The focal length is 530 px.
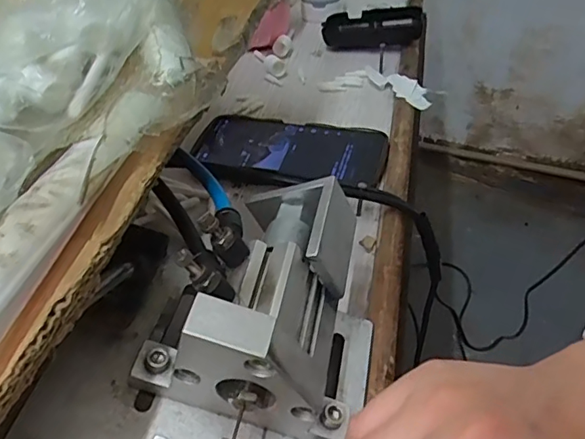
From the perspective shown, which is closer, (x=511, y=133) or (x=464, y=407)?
(x=464, y=407)

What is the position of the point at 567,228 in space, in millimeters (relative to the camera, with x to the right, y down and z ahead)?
(764, 25, 1463)

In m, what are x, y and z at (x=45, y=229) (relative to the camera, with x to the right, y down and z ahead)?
(-0.093, 0.004, 0.198)

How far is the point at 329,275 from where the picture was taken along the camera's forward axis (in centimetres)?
26.8

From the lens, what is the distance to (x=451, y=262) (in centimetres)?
131.9

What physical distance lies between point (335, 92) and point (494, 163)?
3.619 feet

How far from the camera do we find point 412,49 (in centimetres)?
58.3

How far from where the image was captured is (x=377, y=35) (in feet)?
1.99

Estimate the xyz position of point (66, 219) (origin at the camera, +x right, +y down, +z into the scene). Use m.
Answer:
(-0.087, 0.000, 0.203)

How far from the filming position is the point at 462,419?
0.17m

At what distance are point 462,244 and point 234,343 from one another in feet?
4.00

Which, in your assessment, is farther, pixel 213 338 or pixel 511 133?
pixel 511 133

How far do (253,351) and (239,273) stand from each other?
4.8 cm

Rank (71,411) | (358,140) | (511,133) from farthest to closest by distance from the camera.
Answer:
(511,133) → (358,140) → (71,411)

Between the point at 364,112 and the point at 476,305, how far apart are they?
35.16 inches

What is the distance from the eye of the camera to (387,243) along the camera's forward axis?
0.38 meters

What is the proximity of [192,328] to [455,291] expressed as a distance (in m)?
1.13

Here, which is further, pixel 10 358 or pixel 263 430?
pixel 263 430

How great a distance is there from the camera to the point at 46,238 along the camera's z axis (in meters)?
0.20

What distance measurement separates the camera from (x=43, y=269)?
19.2 cm

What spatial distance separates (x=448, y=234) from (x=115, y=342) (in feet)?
3.90

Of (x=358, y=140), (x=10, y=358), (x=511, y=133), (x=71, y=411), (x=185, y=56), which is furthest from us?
(x=511, y=133)

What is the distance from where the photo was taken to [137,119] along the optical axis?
0.824 feet
